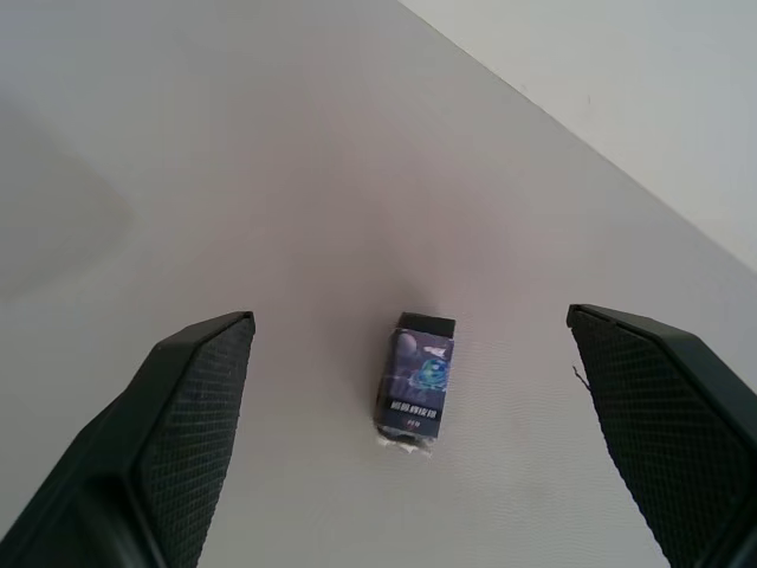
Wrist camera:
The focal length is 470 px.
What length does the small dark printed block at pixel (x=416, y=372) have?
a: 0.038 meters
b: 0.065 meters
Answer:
a
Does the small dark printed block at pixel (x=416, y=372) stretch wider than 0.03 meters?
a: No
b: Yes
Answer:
a
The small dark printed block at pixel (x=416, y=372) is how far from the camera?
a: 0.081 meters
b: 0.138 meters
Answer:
b
